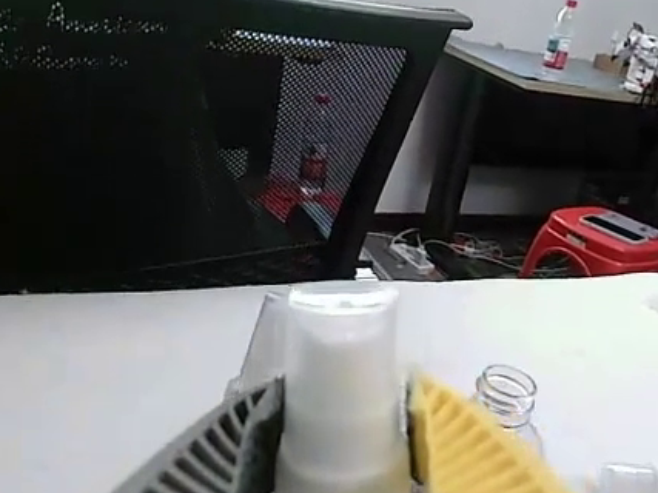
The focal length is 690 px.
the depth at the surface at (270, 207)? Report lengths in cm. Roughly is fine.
about 70 centimetres
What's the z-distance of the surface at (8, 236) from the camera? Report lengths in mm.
about 638 millimetres
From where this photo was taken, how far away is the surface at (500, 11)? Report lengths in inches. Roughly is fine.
about 92 inches
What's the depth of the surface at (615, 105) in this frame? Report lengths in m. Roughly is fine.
about 2.36 metres
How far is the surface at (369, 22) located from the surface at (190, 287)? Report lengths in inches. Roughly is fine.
about 13 inches
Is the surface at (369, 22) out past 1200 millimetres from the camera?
no
